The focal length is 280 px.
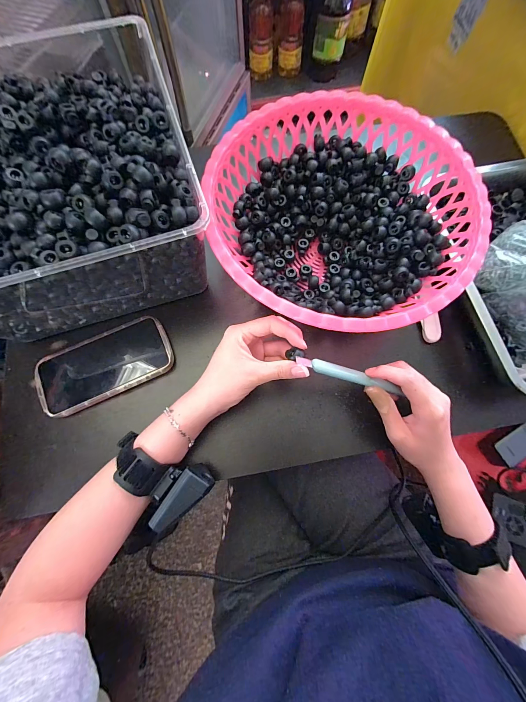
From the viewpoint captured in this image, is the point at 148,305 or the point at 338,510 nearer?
the point at 148,305

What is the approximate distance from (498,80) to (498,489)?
0.78m

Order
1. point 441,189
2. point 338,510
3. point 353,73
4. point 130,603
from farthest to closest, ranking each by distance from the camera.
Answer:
point 353,73
point 130,603
point 338,510
point 441,189

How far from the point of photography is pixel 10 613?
0.796ft

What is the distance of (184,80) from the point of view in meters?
1.11

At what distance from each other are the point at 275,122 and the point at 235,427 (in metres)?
0.38

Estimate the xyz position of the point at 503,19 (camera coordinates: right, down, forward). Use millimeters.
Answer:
(411, -566, 479)

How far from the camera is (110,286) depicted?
293mm

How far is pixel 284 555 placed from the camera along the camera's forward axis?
0.42 meters

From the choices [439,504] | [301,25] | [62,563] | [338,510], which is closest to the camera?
[62,563]

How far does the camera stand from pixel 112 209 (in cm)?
25.0

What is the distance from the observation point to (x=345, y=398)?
0.35 m

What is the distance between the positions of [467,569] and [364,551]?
0.13 metres

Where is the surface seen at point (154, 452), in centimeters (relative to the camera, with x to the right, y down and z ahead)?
(-10.4, 9.7, 26.9)

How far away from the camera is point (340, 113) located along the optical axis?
359 mm

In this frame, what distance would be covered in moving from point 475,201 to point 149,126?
35.4cm

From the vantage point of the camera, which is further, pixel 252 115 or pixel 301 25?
pixel 301 25

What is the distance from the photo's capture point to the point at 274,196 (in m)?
0.36

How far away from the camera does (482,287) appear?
363mm

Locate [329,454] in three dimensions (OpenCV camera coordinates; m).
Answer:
(0.080, 0.124, 0.334)

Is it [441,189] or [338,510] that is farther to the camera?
[338,510]

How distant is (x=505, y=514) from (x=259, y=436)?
53.9 cm

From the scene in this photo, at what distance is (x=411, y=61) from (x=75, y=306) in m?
0.96
